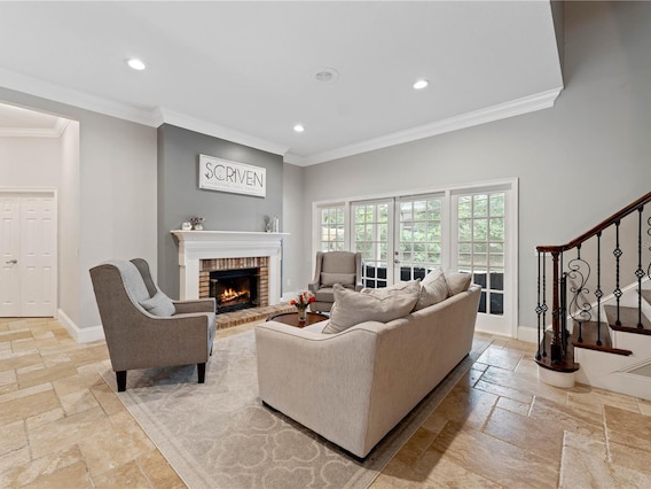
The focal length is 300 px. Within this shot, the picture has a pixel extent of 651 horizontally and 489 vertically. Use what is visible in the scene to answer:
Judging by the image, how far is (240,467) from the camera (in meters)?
1.59

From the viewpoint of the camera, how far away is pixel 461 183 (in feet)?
13.8

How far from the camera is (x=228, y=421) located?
1.99 meters

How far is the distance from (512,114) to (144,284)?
4.71 metres

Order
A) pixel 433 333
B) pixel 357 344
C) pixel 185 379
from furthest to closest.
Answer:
pixel 185 379, pixel 433 333, pixel 357 344

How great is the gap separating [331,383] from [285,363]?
1.23 feet

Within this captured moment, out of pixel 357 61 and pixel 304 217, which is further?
pixel 304 217

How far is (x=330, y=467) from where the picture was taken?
1.60m

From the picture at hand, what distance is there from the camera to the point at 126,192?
3.86m

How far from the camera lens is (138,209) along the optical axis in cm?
396

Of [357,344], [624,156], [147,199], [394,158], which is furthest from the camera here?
[394,158]

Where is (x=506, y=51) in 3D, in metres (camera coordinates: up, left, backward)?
(1.73, -1.61, -2.76)

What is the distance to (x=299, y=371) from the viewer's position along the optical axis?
1861 millimetres

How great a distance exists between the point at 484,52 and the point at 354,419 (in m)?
3.17

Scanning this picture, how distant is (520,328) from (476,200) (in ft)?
5.62

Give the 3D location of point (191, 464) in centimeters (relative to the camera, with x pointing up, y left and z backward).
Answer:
(-118, 72, -161)

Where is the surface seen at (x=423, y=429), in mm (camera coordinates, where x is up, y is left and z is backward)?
(-1196, -628, -1975)

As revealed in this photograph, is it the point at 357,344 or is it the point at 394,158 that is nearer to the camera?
the point at 357,344

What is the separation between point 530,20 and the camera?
2.37 metres

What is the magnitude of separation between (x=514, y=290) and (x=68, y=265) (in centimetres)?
589

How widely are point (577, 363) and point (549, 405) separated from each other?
0.63 m

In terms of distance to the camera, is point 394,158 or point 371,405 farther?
point 394,158

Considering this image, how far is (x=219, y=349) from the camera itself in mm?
3317
